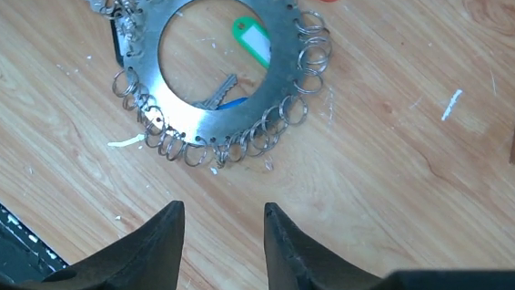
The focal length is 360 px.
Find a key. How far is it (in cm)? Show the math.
Pixel: (211, 103)
Edge pixels: (201, 108), (237, 81)
Span in pixels = √((237 − 201)² + (108 − 81)²) = 45 px
Real span ≈ 3.4 cm
Depth = focal length × real span ÷ span in pixels = 360 × 3.4 ÷ 45 = 27.2 cm
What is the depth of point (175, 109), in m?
0.271
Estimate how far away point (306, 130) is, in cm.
27.2
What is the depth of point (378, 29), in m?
0.266
